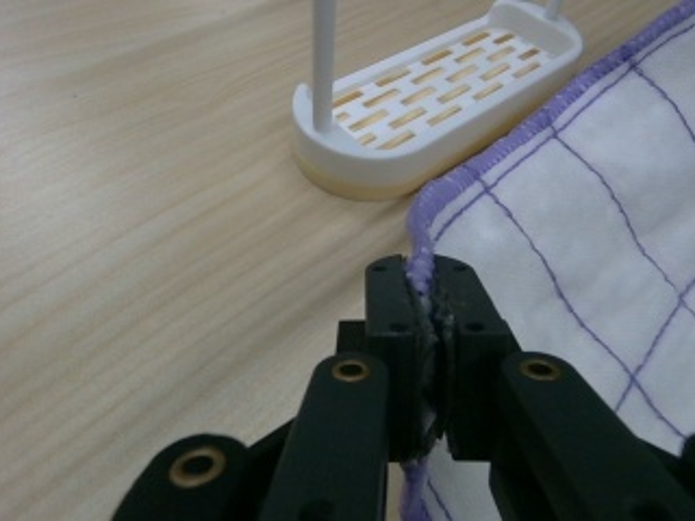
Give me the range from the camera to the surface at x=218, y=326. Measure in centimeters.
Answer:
I'd estimate 16.6 cm.
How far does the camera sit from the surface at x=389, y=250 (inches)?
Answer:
Roughly 7.4 in.
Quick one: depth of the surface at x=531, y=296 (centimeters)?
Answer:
I'd say 15.8 cm.
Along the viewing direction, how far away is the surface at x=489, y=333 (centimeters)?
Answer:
It's 7.4 cm away.
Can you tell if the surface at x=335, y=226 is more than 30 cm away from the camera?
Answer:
no
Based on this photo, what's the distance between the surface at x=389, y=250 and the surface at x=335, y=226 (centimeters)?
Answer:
Around 2.4 cm.
